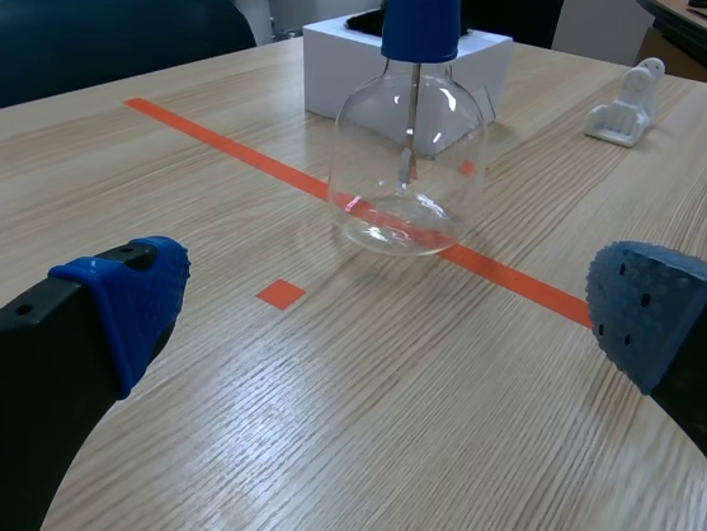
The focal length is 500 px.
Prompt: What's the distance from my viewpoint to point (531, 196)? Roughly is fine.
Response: Maybe 38 cm.

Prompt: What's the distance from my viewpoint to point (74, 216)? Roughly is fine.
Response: Maybe 32 cm.

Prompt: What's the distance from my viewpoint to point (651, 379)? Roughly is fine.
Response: Maybe 9 cm.

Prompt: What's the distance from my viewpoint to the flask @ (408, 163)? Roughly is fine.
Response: Maybe 26 cm.

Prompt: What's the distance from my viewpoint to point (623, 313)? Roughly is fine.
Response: Maybe 10 cm.

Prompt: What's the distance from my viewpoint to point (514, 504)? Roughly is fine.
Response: Maybe 19 cm.

